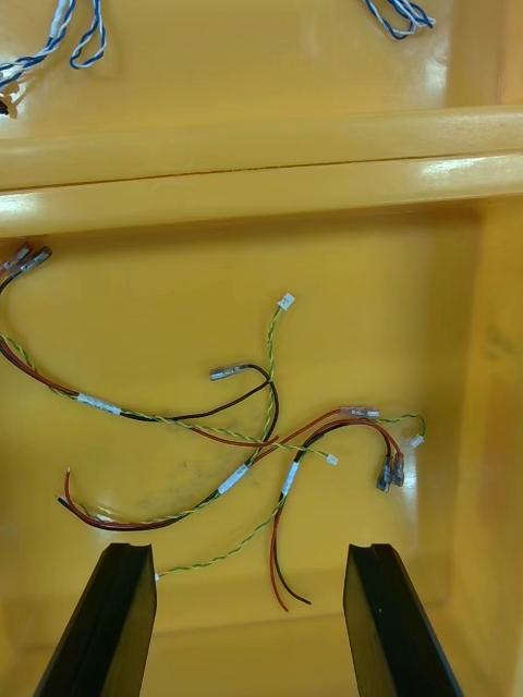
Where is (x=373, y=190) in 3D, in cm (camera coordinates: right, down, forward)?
(4.3, -5.6, 15.2)

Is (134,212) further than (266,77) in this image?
No

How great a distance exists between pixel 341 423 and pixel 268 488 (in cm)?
6.1

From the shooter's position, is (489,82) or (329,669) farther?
(329,669)

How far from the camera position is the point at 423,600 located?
0.30 metres

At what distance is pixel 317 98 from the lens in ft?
0.65

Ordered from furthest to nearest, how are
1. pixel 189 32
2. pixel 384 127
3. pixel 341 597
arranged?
pixel 341 597 → pixel 189 32 → pixel 384 127

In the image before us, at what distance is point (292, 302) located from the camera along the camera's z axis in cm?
22.4

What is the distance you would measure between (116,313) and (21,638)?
23.8 centimetres

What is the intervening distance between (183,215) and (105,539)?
212mm

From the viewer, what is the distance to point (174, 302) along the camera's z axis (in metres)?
0.22

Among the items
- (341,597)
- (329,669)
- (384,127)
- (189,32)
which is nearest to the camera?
(384,127)

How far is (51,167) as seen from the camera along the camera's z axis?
0.14 meters

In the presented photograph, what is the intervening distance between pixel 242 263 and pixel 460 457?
0.18 meters

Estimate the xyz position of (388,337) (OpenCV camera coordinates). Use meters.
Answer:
(0.075, -0.006, 0.237)

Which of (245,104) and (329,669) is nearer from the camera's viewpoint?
(245,104)

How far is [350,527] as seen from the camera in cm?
27.6

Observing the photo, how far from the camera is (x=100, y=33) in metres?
0.18

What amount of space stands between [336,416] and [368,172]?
5.60 inches

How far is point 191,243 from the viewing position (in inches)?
8.45

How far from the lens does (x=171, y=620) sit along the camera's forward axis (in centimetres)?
28.9

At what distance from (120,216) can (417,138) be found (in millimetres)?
107

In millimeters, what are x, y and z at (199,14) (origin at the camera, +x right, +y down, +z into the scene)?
(-23, -145, 185)
